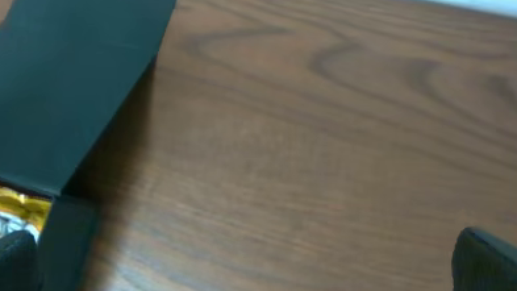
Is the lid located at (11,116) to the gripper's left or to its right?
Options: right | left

left

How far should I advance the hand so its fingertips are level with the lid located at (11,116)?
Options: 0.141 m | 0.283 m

0.283 m

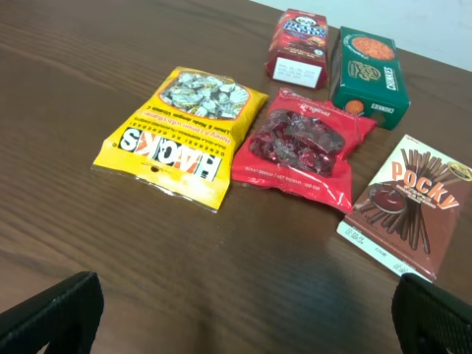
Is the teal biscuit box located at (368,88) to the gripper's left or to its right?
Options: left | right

right

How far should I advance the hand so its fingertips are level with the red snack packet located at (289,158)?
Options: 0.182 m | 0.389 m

0.182 m

